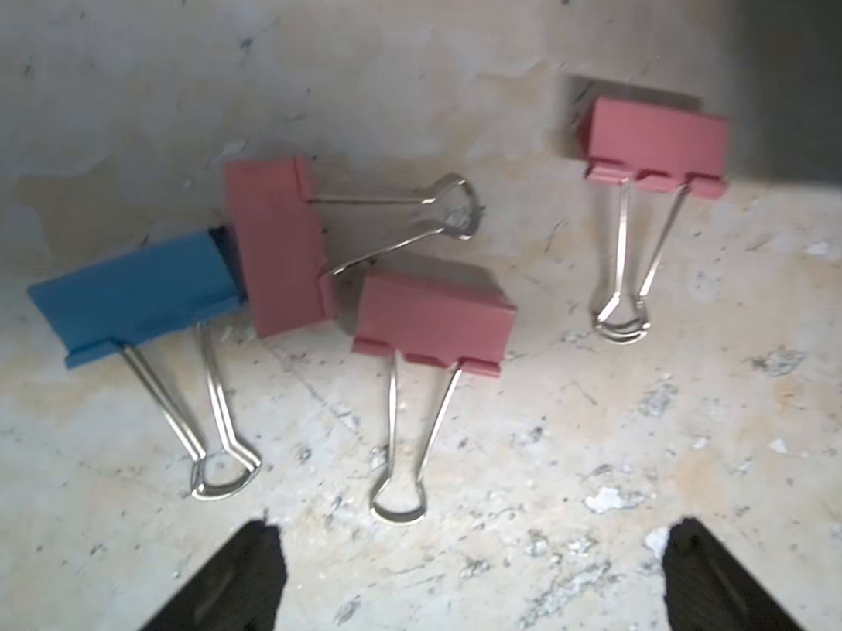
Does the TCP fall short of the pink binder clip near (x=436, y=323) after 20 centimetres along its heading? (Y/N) N
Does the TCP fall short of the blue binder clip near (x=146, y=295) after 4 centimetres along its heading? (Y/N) Y
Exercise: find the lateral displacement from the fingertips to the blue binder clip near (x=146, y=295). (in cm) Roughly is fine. 10 centimetres to the left
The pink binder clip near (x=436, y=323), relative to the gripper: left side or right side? left
